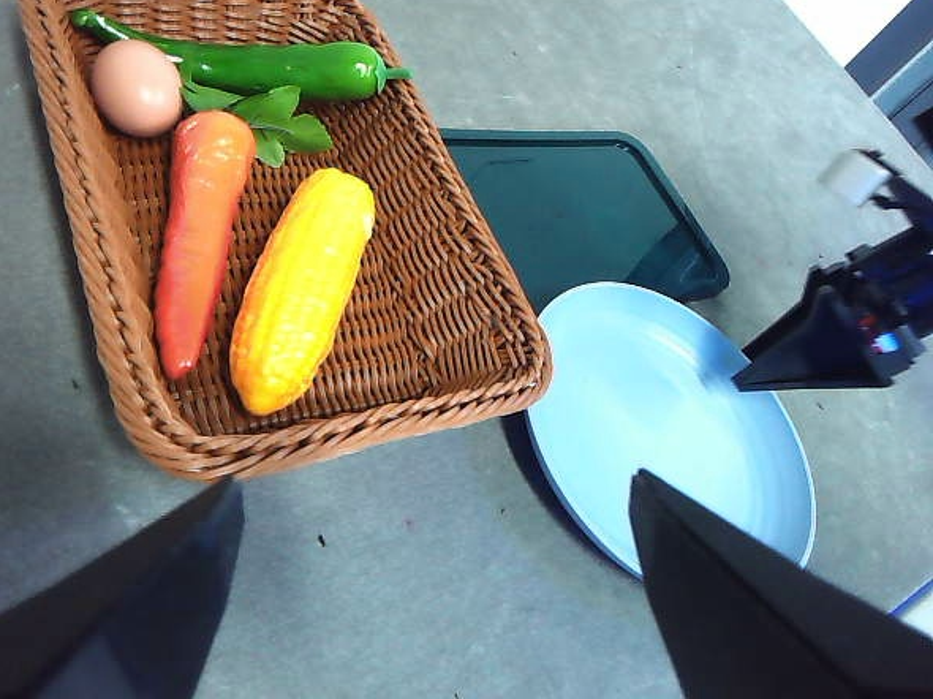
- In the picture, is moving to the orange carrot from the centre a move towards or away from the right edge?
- away from
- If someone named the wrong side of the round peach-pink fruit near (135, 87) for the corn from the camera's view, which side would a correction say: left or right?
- right
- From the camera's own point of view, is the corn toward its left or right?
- left
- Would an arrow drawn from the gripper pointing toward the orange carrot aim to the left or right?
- left
